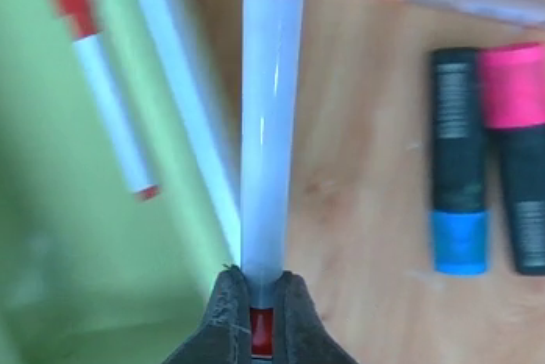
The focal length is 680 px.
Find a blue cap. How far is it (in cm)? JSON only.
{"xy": [459, 228], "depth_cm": 30.9}
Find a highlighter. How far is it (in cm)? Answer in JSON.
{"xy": [514, 64], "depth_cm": 27.5}
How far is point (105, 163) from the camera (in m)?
0.30
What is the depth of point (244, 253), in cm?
12.9
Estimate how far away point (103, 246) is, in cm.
31.6
